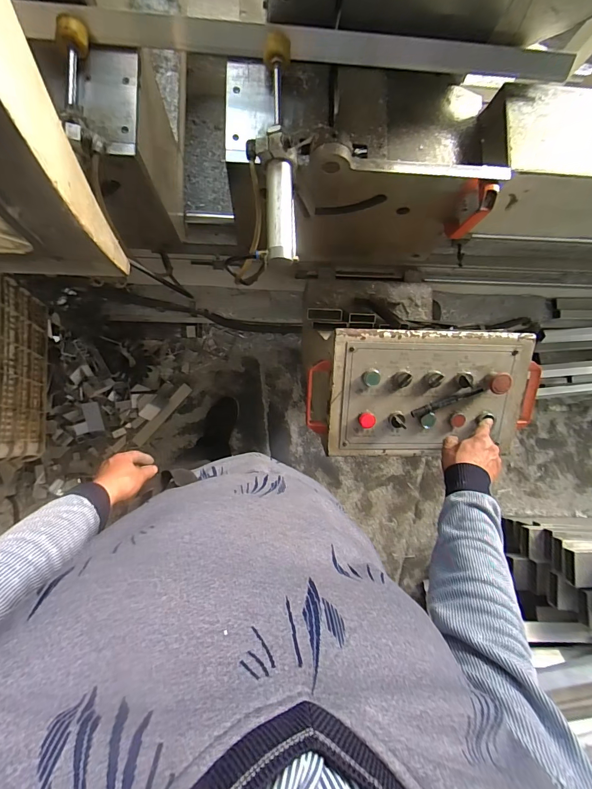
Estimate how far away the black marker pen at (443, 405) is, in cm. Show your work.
Opposite edges: (412, 416), (481, 388)
Actual size parallel to the image plane ≈ 13.3 cm
Apparent size = sqrt((481 - 412)^2 + (416 - 388)^2) = 74 px
Focal length ≈ 370 px
Depth = focal length * actual size / apparent size = 370 * 13.3 / 74 = 66.5 cm
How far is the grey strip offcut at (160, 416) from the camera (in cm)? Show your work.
Opposite edges: (188, 385), (135, 445)
Actual size parallel to the image plane ≈ 28.5 cm
Apparent size = sqrt((188 - 135)^2 + (445 - 385)^2) = 80 px
Depth = focal length * actual size / apparent size = 370 * 28.5 / 80 = 131.8 cm
